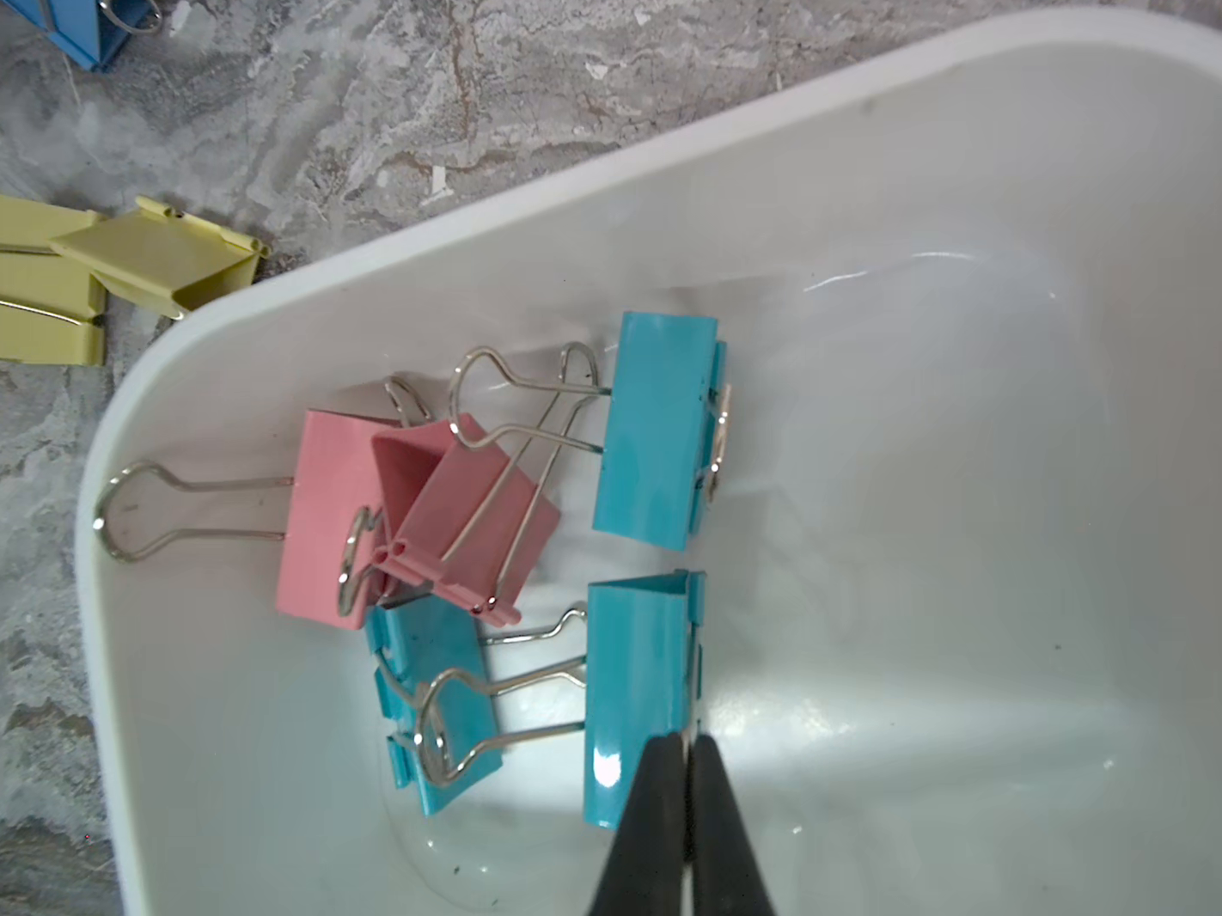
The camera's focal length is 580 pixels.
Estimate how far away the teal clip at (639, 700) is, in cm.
14.1
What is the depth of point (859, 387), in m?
0.159
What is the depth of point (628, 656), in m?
0.134
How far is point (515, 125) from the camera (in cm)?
18.4
